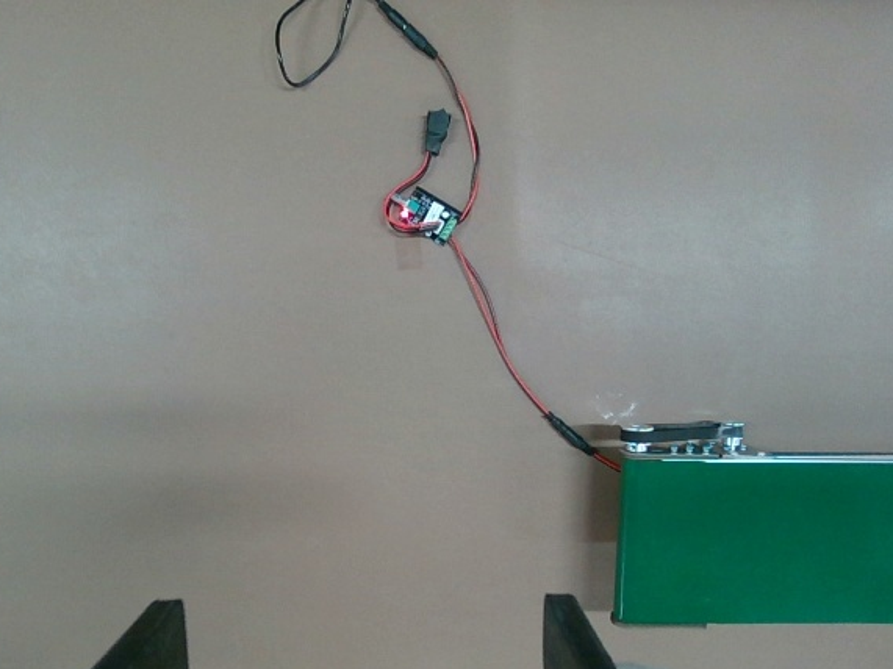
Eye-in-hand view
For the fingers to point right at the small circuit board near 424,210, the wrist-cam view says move up.
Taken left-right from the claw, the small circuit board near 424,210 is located 1 in to the right.
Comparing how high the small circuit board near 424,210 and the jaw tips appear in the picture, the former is higher.
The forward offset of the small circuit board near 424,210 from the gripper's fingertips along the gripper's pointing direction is 16 in.
